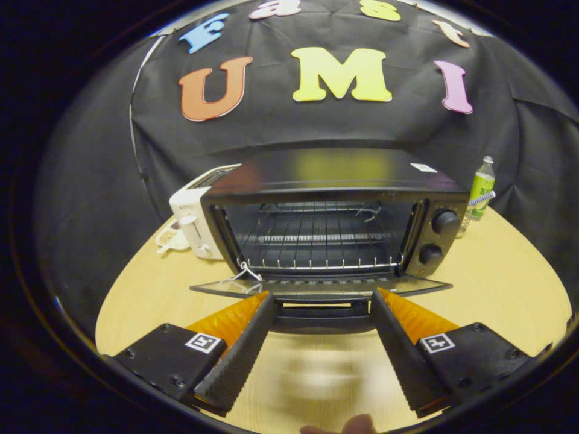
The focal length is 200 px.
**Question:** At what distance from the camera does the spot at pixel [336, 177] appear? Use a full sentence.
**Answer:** The spot at pixel [336, 177] is at a depth of 20.2 centimeters.

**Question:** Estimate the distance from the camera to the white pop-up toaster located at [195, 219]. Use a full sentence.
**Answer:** Relative to the camera, the white pop-up toaster located at [195, 219] sits at a depth of 30.4 centimeters.

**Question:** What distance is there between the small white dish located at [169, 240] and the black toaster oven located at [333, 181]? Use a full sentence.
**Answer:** Going straight from the small white dish located at [169, 240] to the black toaster oven located at [333, 181] covers 43.1 centimeters.

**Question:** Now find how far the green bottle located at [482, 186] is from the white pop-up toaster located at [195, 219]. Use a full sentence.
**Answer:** The segment joining the white pop-up toaster located at [195, 219] and the green bottle located at [482, 186] has a length of 61.6 centimeters.

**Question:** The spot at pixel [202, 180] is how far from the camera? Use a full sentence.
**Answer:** Along the camera's viewing axis, the spot at pixel [202, 180] is 36.6 centimeters out.

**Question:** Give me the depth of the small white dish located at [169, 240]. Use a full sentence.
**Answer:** The distance from the camera to the small white dish located at [169, 240] comes out to 42.7 centimeters.

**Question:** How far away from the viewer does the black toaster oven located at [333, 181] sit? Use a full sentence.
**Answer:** Judging by eye, the black toaster oven located at [333, 181] is 19.4 centimeters from the camera.

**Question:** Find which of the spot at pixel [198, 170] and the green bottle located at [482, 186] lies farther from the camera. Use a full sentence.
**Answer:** From the camera's viewpoint, the farther of the spot at pixel [198, 170] and the green bottle located at [482, 186] is the spot at pixel [198, 170].

